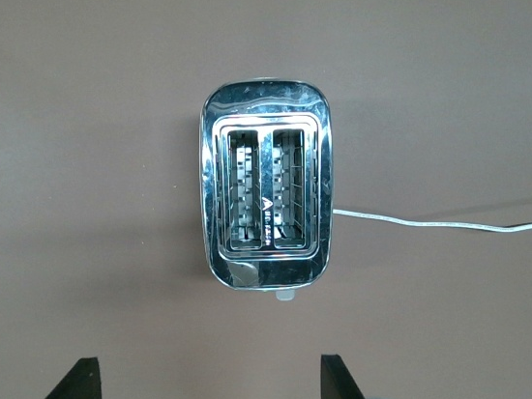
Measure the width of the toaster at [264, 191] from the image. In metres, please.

0.153 metres, roughly.

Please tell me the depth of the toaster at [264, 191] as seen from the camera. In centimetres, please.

44.2 centimetres, roughly.

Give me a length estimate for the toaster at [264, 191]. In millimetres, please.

Somewhere around 244 millimetres.

